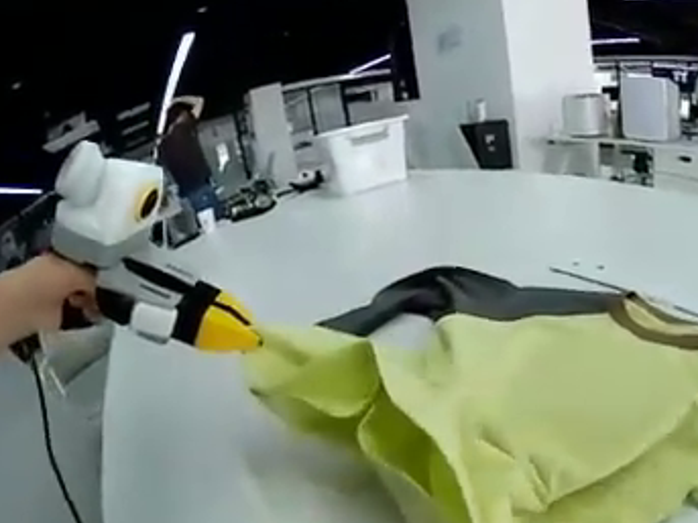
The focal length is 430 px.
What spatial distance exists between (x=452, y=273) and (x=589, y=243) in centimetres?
23.6

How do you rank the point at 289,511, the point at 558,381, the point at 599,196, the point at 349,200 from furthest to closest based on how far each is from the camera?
the point at 349,200 → the point at 599,196 → the point at 558,381 → the point at 289,511

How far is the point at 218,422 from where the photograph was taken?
37.2 centimetres

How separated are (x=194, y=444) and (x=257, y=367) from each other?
13.0 cm

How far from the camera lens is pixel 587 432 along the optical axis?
0.745ft

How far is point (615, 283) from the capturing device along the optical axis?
42.4 centimetres

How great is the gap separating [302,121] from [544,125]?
452.3cm

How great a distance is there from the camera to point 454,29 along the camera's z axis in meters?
2.80

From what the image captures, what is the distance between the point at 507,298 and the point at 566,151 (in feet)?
9.35

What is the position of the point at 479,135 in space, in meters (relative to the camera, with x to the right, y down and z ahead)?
(0.770, -0.837, 2.591)

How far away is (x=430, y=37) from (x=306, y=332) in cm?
333.1

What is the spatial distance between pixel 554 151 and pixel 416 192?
6.807 ft

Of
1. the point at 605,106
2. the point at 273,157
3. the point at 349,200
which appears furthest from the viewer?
the point at 273,157

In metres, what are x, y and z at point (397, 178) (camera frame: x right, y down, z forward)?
(0.152, -0.284, 1.435)

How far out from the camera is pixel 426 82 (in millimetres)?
3224

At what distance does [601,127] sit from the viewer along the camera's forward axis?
2211 millimetres

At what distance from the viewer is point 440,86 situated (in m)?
3.10

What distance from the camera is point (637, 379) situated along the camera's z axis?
0.26 meters

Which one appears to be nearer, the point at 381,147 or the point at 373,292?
the point at 373,292

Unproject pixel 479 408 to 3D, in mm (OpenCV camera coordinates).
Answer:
(90, 102, 277)

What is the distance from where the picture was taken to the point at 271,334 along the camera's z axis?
29.9cm

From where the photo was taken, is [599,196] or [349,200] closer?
[599,196]

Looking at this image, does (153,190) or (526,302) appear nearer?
(153,190)
